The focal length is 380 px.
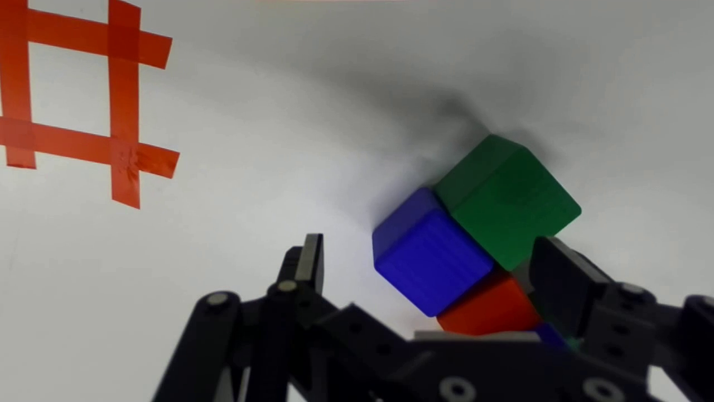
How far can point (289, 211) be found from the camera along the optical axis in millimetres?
254

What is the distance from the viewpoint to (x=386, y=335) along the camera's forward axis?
88mm

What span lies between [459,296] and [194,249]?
0.584ft

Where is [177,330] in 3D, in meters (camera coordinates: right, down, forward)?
(-0.129, 0.097, 0.284)

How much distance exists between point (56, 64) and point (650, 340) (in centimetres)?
30.5

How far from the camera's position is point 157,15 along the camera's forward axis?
22.1 cm

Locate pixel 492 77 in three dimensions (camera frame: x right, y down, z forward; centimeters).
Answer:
(8.4, -7.3, 22.7)

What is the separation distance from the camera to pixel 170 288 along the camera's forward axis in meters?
0.274

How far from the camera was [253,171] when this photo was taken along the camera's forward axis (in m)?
0.247

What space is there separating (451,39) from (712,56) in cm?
15.1

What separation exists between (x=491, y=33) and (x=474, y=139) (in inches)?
2.40

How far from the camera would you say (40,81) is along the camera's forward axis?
0.233 metres

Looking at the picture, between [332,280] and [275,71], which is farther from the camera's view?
[332,280]

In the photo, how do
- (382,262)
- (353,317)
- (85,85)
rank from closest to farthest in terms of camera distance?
1. (353,317)
2. (382,262)
3. (85,85)

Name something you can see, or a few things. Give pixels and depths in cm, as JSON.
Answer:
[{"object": "green block", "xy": [514, 206], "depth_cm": 19.8}]

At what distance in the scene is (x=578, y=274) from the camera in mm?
127

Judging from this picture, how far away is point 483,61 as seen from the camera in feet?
0.737

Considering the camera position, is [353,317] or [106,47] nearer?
[353,317]
